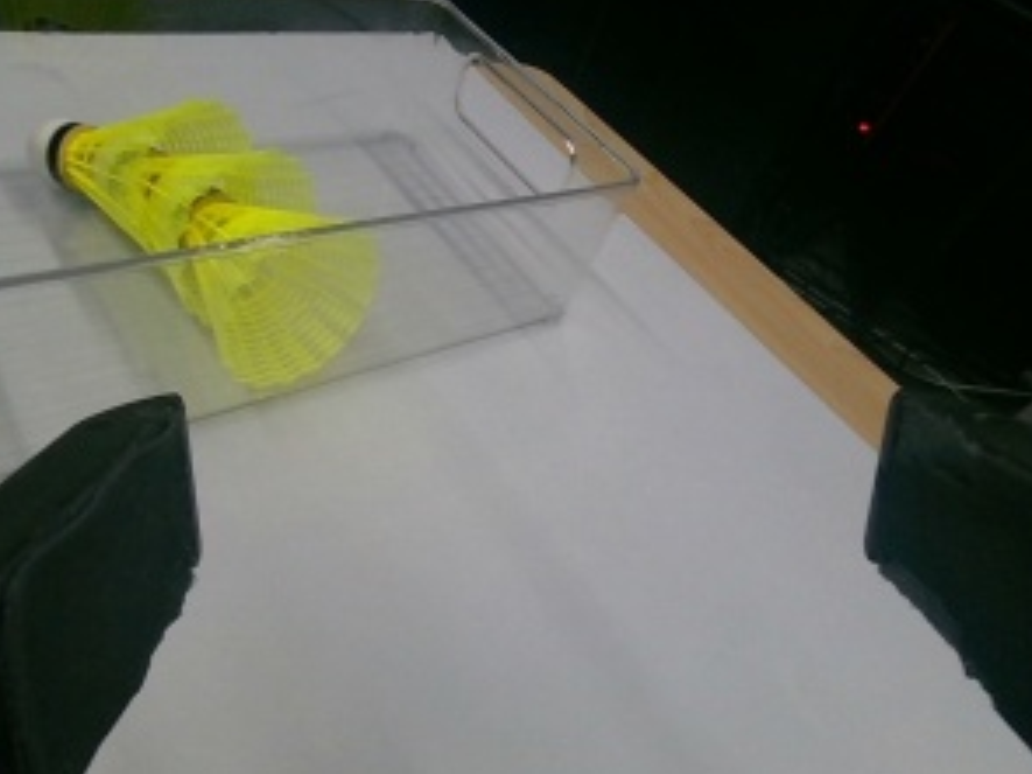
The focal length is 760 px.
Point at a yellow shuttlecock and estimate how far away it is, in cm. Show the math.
Pixel: (204, 194)
Opposite edges: (132, 120), (340, 347)
Apparent span = sqrt((340 - 132)^2 + (347 - 120)^2) = 308 px
True span ≈ 11.3 cm
Distance = focal length * true span / apparent span = 760 * 11.3 / 308 = 27.9 cm
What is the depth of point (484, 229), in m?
0.261
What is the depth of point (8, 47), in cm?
28.0
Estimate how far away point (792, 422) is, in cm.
35.3
